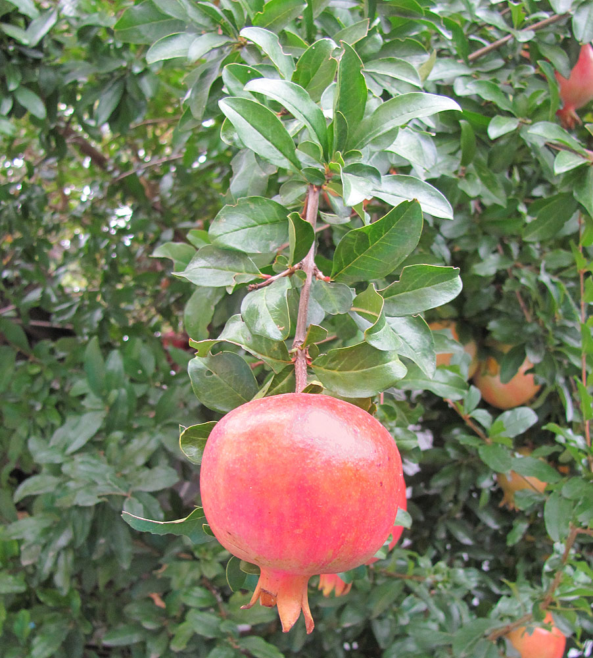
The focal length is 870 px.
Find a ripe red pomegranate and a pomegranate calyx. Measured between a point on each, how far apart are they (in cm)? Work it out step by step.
Ripe red pomegranate: pixel (298, 491), depth ≈ 33.9 cm
Pomegranate calyx: pixel (284, 597), depth ≈ 37.3 cm
Gap in the image plane ≈ 5.2 cm
Depth gap = 37.3 − 33.9 = 3.4 cm
Total distance = √(gap in the image plane² + depth gap²) = √(5.2² + 3.4²) = 6.2 cm
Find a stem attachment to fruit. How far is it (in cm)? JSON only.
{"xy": [304, 293], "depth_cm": 40.1}
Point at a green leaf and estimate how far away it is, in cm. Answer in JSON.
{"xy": [399, 115], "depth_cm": 41.8}
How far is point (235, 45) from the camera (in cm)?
52.9
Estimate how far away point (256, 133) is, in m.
0.410
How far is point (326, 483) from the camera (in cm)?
34.1
